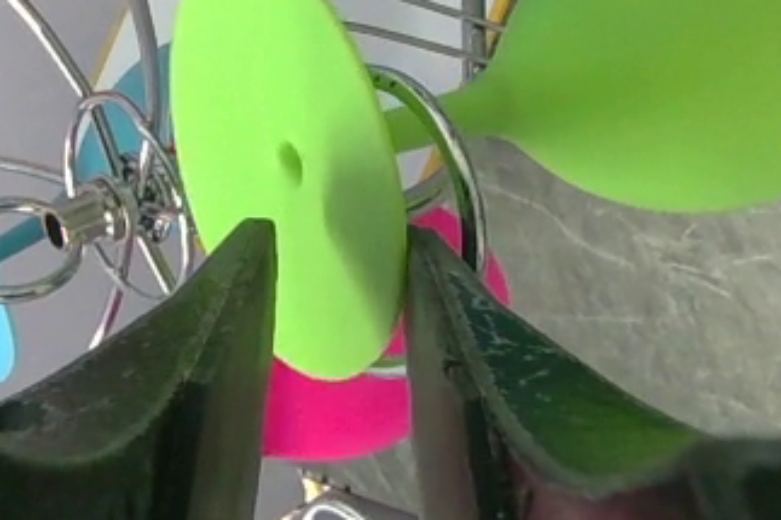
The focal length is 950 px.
Prompt: Relative to my fingertips, how far to the side is the rack at x=64, y=230?
a) 7.0cm to the left
b) 7.0cm to the right
Response: a)

